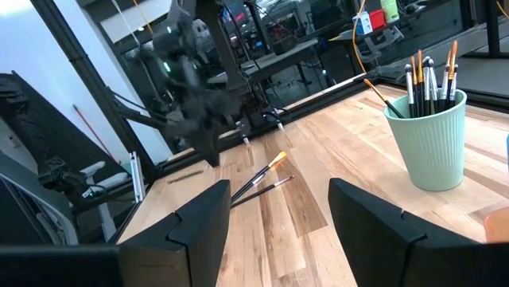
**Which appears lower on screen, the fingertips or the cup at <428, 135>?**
The fingertips

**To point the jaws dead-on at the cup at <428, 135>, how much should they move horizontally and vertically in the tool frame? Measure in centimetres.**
Right 16.9 cm, down 3.4 cm

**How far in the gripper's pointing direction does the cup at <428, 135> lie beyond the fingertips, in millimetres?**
168 mm

